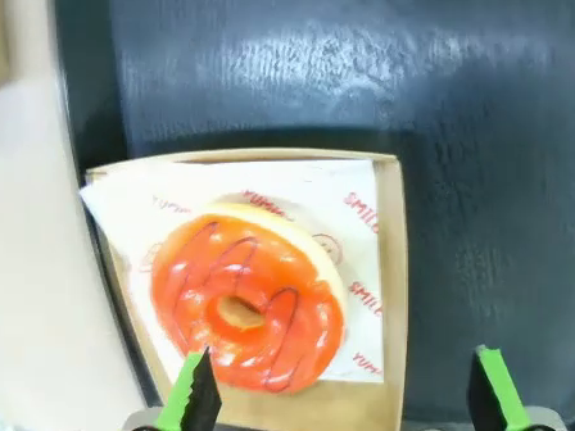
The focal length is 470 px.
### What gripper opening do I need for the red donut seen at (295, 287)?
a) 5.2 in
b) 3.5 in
b)

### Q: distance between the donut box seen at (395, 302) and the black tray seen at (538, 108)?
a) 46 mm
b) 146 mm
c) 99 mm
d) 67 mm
c)

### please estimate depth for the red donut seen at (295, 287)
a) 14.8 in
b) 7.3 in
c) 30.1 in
b)

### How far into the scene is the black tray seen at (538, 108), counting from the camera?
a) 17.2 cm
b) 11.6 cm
a)

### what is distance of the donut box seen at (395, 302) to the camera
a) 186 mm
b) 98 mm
a)

